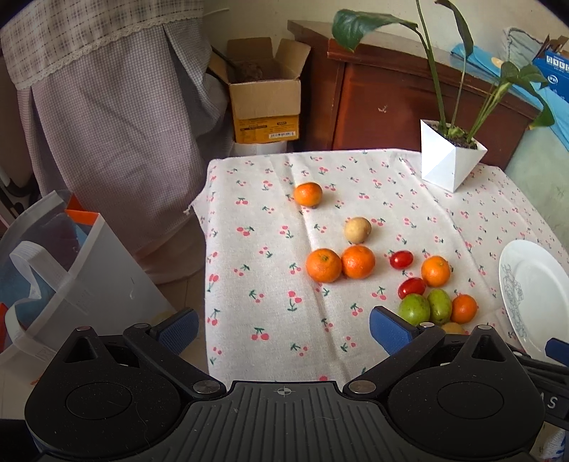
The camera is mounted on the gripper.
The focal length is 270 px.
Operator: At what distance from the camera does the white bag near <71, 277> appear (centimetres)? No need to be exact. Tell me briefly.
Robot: 21 centimetres, roughly.
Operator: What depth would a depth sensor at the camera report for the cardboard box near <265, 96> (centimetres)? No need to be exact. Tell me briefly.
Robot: 42 centimetres.
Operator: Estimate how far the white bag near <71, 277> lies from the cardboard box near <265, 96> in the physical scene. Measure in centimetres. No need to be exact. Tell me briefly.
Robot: It comes to 41 centimetres.
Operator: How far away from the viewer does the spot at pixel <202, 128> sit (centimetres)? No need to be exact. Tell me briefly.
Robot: It's about 42 centimetres away.
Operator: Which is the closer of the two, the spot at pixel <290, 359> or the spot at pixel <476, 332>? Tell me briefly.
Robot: Looks like the spot at pixel <476, 332>.
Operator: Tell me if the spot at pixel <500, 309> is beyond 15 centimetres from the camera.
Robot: yep
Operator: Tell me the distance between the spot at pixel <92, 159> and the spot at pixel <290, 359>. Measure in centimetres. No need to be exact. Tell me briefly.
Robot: ~40 centimetres
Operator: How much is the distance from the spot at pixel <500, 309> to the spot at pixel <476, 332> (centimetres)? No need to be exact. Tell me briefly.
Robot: Close to 23 centimetres.
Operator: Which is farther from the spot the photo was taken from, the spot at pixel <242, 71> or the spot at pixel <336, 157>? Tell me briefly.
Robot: Looks like the spot at pixel <242, 71>.
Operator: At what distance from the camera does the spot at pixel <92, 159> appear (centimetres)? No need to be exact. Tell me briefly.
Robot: Somewhere near 32 centimetres.
